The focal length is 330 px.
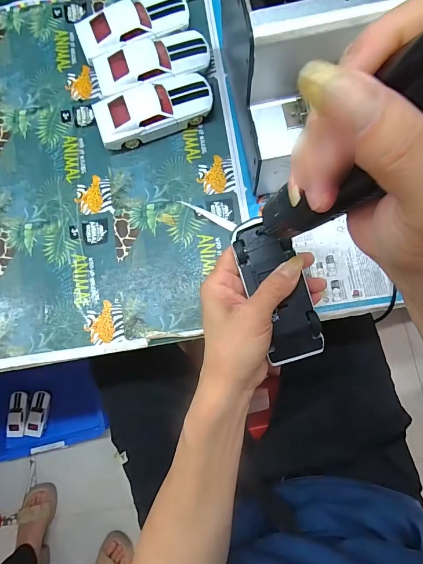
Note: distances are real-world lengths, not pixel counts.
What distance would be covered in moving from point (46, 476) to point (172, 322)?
40.54 inches

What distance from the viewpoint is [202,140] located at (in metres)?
0.38

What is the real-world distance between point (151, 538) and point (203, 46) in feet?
1.67

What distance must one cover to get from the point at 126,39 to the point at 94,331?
1.077 ft

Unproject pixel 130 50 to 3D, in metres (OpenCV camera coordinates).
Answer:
(-0.089, -0.255, 0.360)

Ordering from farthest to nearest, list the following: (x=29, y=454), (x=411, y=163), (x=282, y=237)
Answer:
(x=29, y=454) > (x=282, y=237) > (x=411, y=163)

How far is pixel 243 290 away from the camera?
0.29 m

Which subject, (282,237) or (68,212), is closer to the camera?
(282,237)

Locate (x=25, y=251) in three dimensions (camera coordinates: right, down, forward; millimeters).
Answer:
(-209, -34, 369)

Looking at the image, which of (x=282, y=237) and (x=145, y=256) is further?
(x=145, y=256)

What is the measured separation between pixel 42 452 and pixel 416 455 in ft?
3.85

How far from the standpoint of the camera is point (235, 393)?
0.27 meters

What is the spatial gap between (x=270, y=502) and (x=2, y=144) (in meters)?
0.54

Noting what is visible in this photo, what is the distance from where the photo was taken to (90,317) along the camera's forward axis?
35.3 centimetres

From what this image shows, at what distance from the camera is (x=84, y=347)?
13.66 inches

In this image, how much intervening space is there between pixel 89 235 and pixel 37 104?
0.18 meters

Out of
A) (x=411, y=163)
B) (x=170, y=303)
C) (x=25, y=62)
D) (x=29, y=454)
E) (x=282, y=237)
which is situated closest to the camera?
(x=411, y=163)

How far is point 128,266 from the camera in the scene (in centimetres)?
36.0

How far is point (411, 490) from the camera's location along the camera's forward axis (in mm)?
436

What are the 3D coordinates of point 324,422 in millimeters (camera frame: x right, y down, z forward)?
(153, 191, 455)

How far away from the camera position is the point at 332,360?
487mm

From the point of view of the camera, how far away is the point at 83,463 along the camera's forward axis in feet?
3.62

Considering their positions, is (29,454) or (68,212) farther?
(29,454)
